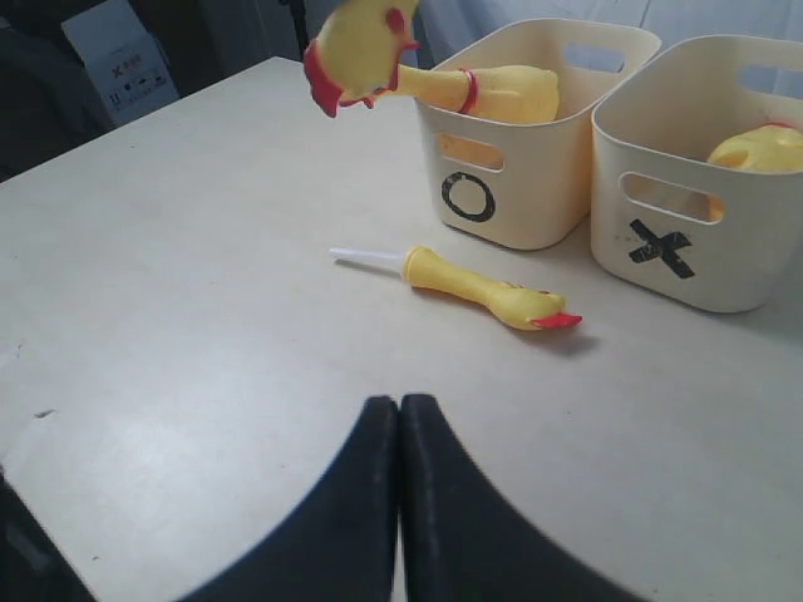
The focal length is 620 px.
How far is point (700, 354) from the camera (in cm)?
49.1
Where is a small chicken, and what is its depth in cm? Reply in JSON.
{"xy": [360, 43], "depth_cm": 48.8}
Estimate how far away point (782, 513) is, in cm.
38.7
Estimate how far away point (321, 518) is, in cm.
7.6
